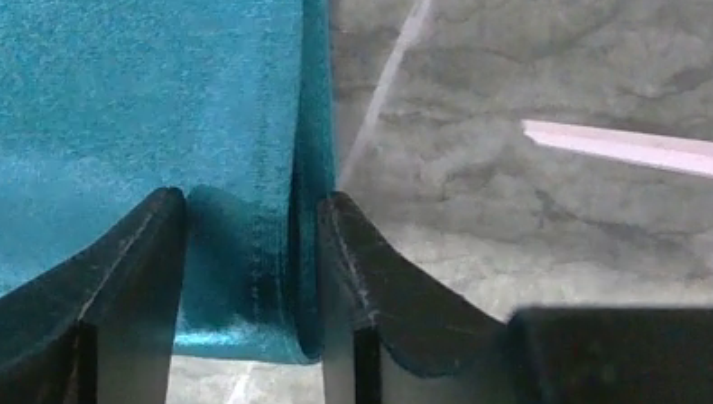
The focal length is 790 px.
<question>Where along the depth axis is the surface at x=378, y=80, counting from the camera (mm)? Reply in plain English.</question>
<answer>The camera is separated from the surface at x=378, y=80 by 146 millimeters.</answer>
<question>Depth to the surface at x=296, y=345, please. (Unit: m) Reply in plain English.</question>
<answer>The z-distance from the camera to the surface at x=296, y=345 is 0.163 meters.</answer>
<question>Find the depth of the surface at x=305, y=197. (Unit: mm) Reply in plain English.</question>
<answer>From where the picture was taken, the surface at x=305, y=197 is about 154 millimeters away.</answer>
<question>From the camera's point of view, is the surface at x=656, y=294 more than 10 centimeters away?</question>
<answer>Yep</answer>
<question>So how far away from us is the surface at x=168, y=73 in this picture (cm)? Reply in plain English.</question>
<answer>Measured from the camera, the surface at x=168, y=73 is 15.0 centimeters away.</answer>
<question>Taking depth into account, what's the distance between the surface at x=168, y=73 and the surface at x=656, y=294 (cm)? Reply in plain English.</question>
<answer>The straight-line distance between the surface at x=168, y=73 and the surface at x=656, y=294 is 10.2 centimeters.</answer>
